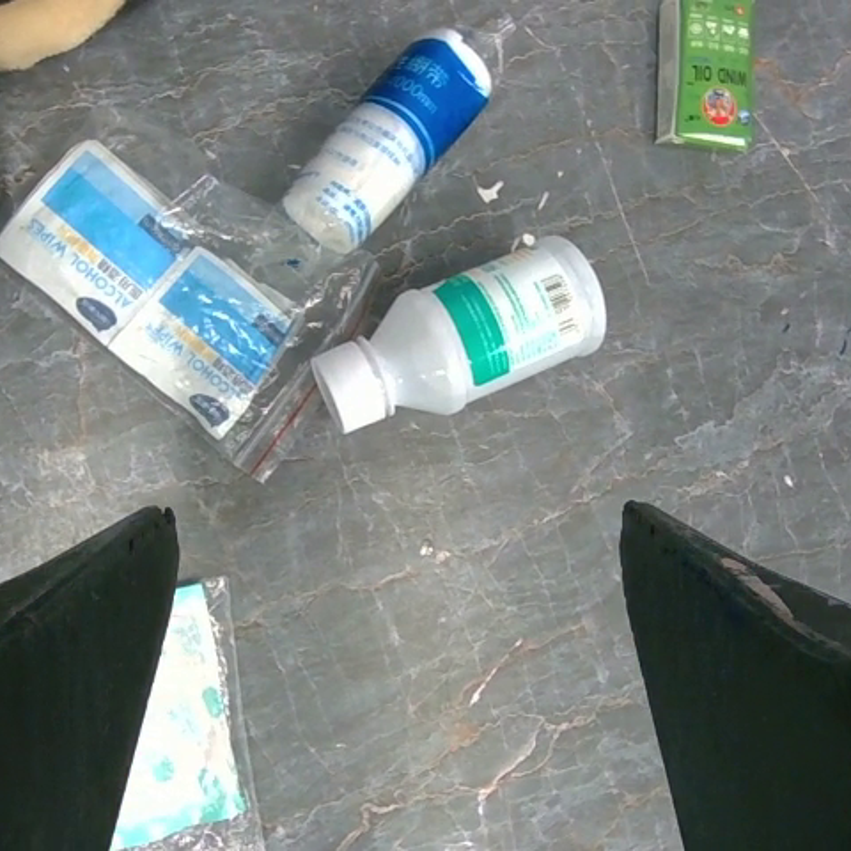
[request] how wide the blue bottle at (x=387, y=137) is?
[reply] The blue bottle at (x=387, y=137) has a width of 3 cm.
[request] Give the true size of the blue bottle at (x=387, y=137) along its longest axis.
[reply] A ruler laid along the blue bottle at (x=387, y=137) would read about 9 cm.
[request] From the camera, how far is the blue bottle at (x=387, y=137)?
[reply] The camera sees the blue bottle at (x=387, y=137) at a depth of 24 cm.
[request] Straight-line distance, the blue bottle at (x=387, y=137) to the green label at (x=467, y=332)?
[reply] The blue bottle at (x=387, y=137) and the green label at (x=467, y=332) sit about 7 cm from each other.
